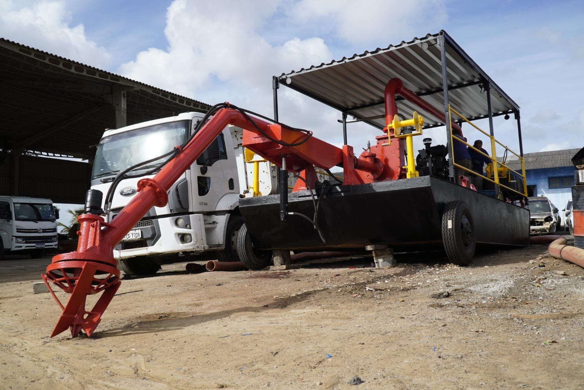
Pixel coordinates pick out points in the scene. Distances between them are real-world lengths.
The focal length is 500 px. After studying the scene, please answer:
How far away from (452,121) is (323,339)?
22.5 ft

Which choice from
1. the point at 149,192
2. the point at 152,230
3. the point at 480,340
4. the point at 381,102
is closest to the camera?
the point at 480,340

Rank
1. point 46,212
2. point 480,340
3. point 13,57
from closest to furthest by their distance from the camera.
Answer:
point 480,340
point 13,57
point 46,212

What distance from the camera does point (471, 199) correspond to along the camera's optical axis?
7094mm

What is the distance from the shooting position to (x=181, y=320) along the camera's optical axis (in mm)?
4391

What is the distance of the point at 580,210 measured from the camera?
6.42m

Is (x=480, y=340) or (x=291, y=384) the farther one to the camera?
(x=480, y=340)

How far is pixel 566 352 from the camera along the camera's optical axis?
279cm

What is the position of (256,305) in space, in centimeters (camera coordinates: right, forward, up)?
(-35, 493, -107)

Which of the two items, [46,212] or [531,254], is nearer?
[531,254]

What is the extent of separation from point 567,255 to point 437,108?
5.06 m

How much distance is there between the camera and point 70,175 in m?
29.8

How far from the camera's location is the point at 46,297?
6.35m

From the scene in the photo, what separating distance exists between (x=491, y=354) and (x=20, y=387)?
2.62 metres

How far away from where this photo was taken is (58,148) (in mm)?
27766

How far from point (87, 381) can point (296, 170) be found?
4.16 meters

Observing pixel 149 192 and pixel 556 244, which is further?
pixel 556 244

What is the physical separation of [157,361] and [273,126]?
130 inches

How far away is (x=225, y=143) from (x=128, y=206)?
4552 millimetres

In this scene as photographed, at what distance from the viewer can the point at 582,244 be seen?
6289 millimetres

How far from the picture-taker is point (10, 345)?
3.82 m

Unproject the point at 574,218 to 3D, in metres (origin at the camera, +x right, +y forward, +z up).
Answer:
(3.64, 6.52, -0.30)

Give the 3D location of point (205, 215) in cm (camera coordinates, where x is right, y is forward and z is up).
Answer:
(-140, 816, -33)
